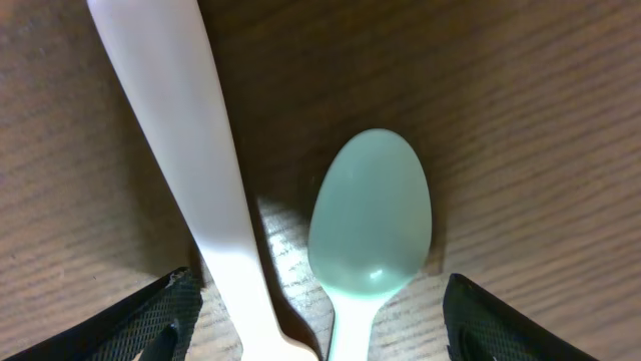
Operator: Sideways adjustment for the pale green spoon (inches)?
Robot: 0.6 in right.
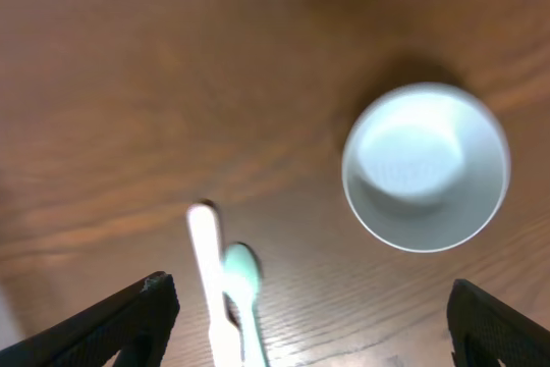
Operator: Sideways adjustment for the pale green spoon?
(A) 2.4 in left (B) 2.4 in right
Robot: A
